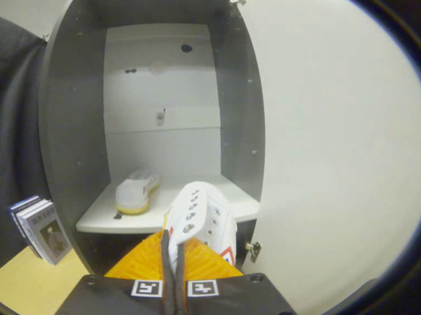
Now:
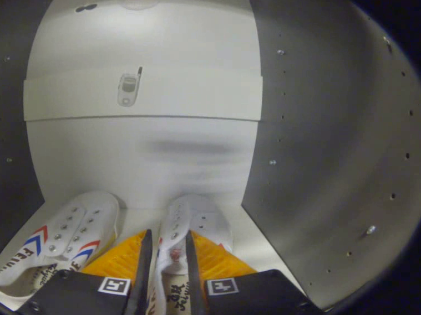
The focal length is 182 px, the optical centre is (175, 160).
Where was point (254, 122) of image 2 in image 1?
[218, 128]
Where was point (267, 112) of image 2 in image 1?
[223, 123]
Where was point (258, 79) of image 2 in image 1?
[217, 107]
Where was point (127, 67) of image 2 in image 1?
[158, 108]
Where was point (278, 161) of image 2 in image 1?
[229, 142]
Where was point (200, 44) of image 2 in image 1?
[189, 94]
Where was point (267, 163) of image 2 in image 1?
[226, 145]
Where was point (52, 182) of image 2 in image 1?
[118, 166]
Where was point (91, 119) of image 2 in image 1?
[143, 132]
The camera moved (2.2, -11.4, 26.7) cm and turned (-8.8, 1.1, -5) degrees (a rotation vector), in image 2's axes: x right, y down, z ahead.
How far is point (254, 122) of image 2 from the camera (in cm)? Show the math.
In image 1: (218, 128)
Lens distortion: too large to triangulate
Depth ≈ 23.6 cm
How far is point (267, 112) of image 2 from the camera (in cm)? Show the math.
In image 1: (223, 123)
Lens distortion: too large to triangulate
Depth ≈ 20.9 cm
